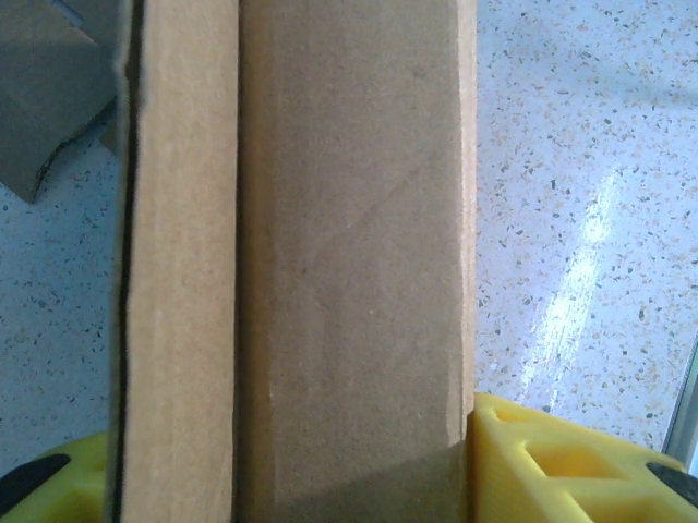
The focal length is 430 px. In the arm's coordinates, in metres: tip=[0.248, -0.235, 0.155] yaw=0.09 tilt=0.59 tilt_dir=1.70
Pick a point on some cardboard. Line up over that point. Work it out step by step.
Cardboard: pixel (349, 263)
Spot straight below the gripper: (354, 416)
Error right in the image ≈ 0.000 m
Error up in the image ≈ 0.031 m
Image right, in the arm's axes = (cos(yaw), sin(yaw)) = (cos(0.09), sin(0.09)) = (0.996, 0.090)
Image up, in the arm's axes = (-sin(yaw), cos(yaw)) = (-0.090, 0.996)
Move = error right * image right + error up * image up = 0.000 * (0.996, 0.090) + 0.031 * (-0.090, 0.996) = (-0.003, 0.031) m
Target = tip + move = (0.248, -0.235) + (-0.003, 0.031) = (0.245, -0.204) m
Length of the move = sqrt((-0.003)^2 + 0.031^2) = 0.031 m
Lined up before moving (within 0.02 m)? 0.031 >= 0.02, so no
